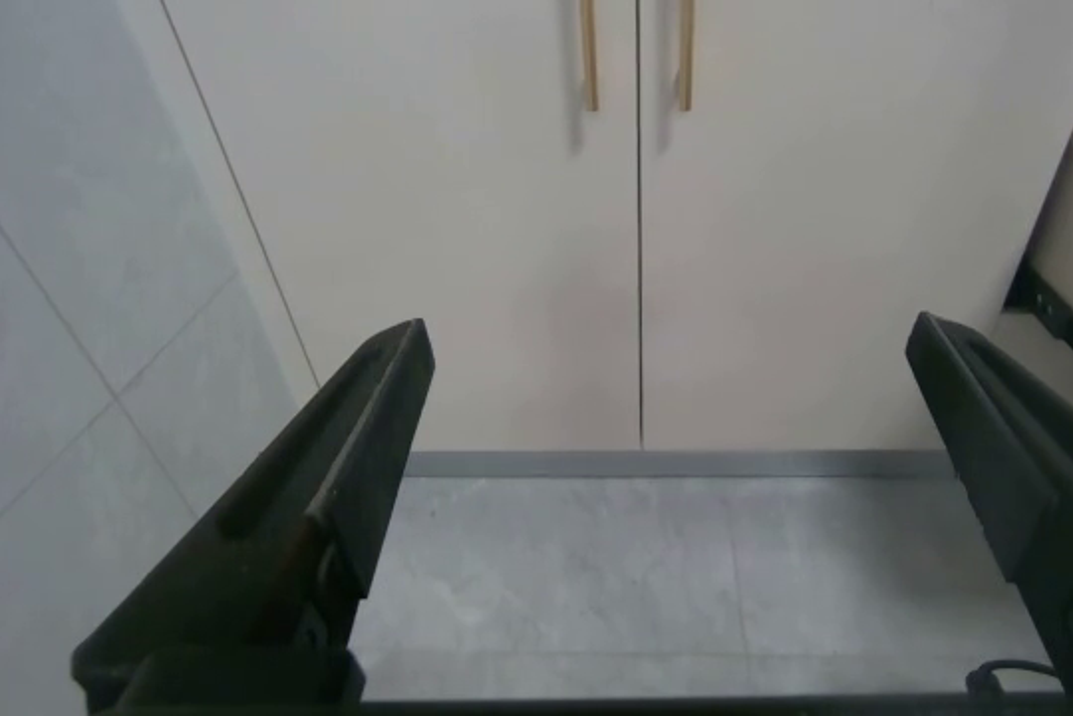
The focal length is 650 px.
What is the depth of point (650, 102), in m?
0.594
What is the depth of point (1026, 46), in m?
0.559
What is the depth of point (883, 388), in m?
0.819
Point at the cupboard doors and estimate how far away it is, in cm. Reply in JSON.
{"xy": [489, 219], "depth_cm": 67.2}
